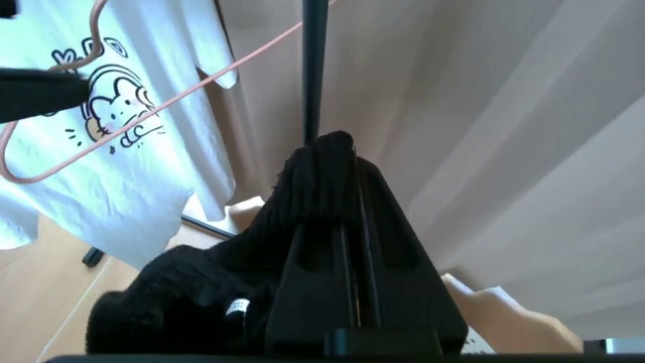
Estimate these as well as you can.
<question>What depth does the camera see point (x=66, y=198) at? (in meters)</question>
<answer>0.539m or so.</answer>
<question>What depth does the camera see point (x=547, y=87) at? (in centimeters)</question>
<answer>46.5cm from the camera.</answer>
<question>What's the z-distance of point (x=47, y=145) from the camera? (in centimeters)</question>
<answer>Point (x=47, y=145) sits about 46.9cm away.</answer>
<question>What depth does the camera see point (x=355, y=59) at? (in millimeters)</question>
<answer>About 537mm.</answer>
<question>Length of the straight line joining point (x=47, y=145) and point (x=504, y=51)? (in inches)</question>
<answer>approx 26.0in</answer>
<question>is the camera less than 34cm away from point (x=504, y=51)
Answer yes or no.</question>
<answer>No</answer>
